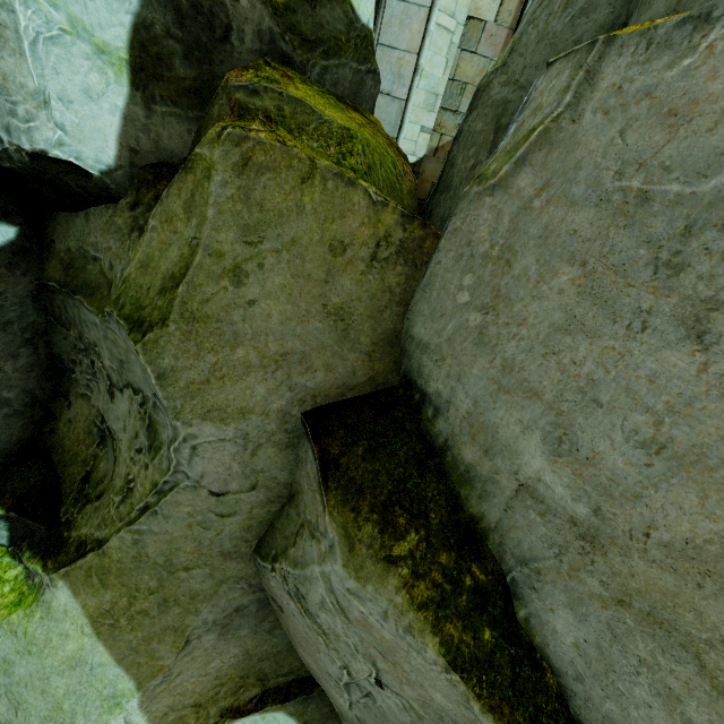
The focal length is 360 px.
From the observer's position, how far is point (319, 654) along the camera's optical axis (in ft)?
8.46

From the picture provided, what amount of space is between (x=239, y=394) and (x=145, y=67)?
7.34 feet

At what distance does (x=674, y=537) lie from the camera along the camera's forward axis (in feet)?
4.27

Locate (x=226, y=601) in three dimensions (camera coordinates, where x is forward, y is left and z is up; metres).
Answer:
(2.83, 1.06, -1.87)

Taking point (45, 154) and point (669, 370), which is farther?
point (45, 154)

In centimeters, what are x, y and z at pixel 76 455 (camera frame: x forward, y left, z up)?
(326, 257, -84)

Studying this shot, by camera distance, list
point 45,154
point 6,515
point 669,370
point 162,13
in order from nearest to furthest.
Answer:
point 669,370 → point 45,154 → point 162,13 → point 6,515

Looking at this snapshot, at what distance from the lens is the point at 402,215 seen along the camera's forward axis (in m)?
2.38

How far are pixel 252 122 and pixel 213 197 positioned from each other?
26.6 inches

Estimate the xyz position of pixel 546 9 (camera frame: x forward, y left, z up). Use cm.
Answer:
(238, -121, 231)

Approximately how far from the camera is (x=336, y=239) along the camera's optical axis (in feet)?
7.49

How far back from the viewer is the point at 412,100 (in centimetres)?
578

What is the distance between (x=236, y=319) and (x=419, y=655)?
2.07 meters

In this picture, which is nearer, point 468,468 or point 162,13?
point 468,468

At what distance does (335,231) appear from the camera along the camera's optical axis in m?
2.28

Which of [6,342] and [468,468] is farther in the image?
[6,342]

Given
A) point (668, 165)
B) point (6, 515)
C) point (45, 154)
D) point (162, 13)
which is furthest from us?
point (6, 515)

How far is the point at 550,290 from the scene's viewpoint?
5.36 ft

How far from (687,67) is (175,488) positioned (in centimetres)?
334

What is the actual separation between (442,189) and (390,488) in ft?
8.80

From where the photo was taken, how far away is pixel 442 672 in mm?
1719

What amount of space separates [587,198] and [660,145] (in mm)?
255

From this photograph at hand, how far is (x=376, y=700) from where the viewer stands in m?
2.43
